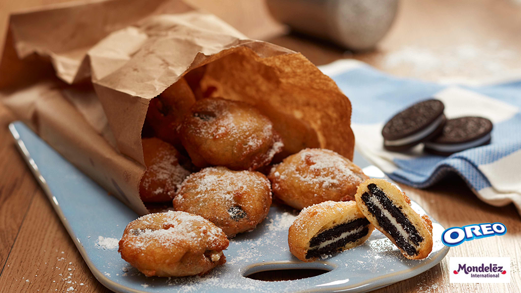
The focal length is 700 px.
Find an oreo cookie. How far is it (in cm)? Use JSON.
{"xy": [460, 135], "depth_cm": 44.6}
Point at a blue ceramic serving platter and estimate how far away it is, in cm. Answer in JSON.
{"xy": [243, 249], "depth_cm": 34.4}
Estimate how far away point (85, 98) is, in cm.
45.0
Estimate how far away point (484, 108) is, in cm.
50.7
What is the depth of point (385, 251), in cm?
33.4
